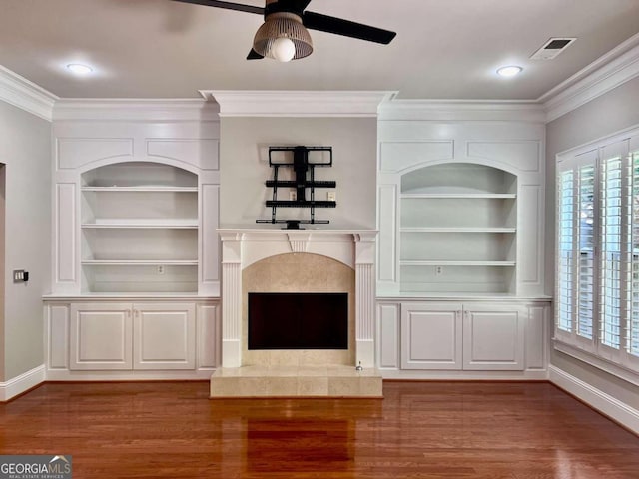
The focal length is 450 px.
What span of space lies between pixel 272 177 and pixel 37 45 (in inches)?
83.9

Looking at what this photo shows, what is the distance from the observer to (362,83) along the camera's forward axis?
402 centimetres

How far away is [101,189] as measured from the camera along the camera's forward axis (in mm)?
4625

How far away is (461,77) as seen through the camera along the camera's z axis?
386 cm

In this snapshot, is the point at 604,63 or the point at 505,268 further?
the point at 505,268

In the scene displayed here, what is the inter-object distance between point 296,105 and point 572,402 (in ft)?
12.3

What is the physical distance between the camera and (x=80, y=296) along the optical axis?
4.53 meters

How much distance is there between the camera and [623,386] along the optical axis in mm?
3475

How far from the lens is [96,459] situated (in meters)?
2.91

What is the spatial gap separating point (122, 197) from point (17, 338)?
1.72m

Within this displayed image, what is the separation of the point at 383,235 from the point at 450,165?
46.8 inches

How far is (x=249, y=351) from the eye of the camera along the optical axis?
4422 mm

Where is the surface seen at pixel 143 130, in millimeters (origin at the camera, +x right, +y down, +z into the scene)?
(-1837, -1139, 4648)

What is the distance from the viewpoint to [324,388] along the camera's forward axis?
406 cm

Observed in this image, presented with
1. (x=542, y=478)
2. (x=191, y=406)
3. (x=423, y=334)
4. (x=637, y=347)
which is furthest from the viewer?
(x=423, y=334)

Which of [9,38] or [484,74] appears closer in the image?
[9,38]

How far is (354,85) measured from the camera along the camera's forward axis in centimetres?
407

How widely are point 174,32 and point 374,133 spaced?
2.11 meters

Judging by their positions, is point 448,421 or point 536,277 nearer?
point 448,421

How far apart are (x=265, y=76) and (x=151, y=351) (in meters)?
2.94

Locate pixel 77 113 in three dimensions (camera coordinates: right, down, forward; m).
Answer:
(-2.51, -1.31, 4.62)

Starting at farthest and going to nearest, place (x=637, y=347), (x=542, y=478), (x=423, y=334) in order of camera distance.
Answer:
(x=423, y=334)
(x=637, y=347)
(x=542, y=478)

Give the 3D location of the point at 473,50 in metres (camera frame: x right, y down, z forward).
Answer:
(1.15, -1.41, 3.31)
